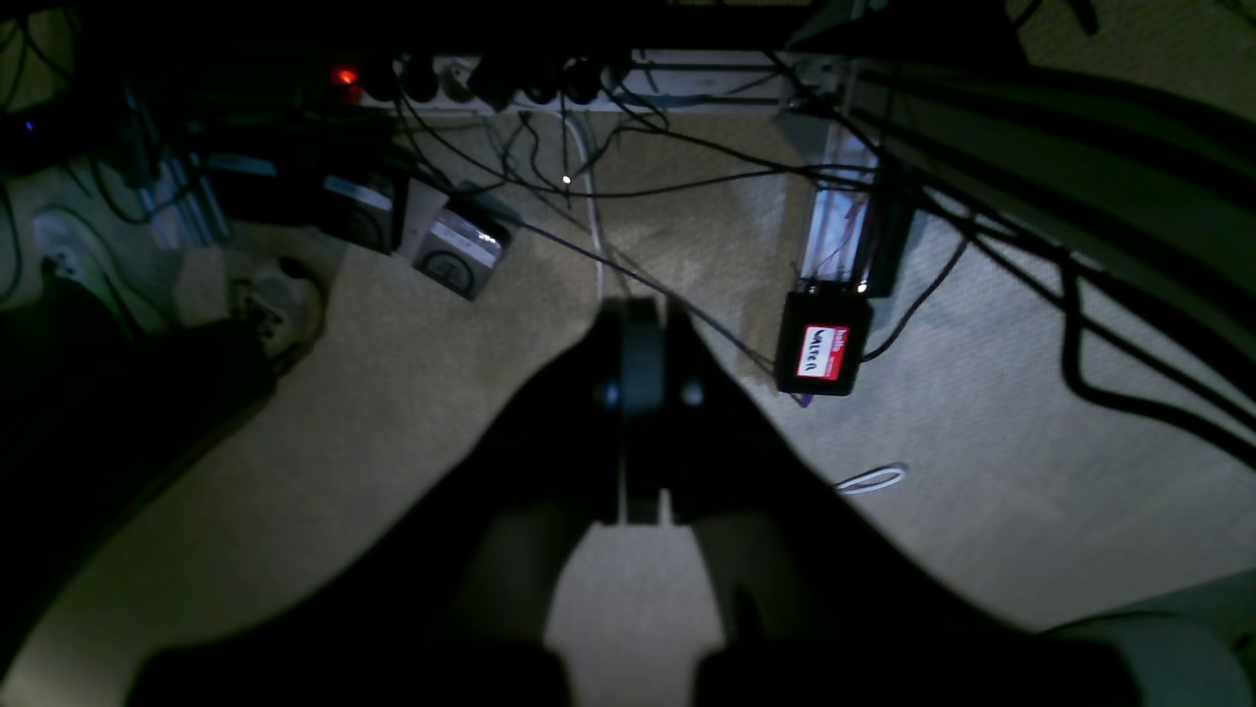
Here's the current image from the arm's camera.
Estimate the distance between the camera and the power strip at (462, 81). Answer in centimeters. Answer in a sentence.
The power strip at (462, 81) lies at roughly 47.8 centimetres from the camera.
Could you tell me whether the labelled black box at (823, 345) would fit into a gap 6 centimetres wide? (Y/N)
N
What distance separates the power strip at (462, 81) from the labelled black box at (823, 345)? Answer in centimeters. Answer in a sentence.
Between the power strip at (462, 81) and the labelled black box at (823, 345), the distance is 44.0 centimetres.
From where this photo was taken, how far away is the labelled black box at (823, 345)? Answer in centimeters. Answer in a sentence.
In camera coordinates, the labelled black box at (823, 345) has a depth of 57.8 centimetres.
